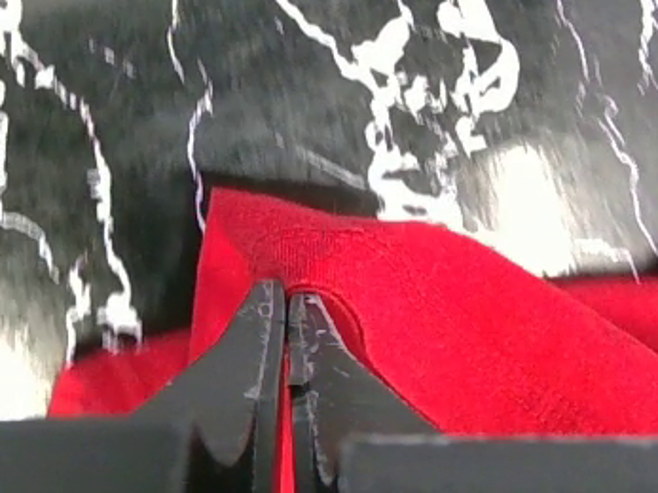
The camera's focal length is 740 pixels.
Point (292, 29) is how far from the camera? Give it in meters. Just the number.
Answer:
0.212
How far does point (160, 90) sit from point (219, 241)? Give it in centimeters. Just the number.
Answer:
4.7
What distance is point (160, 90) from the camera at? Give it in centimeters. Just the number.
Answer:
20.4
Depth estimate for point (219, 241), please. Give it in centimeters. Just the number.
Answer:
19.5
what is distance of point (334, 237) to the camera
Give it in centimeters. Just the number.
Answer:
17.2
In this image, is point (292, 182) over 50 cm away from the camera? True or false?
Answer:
False
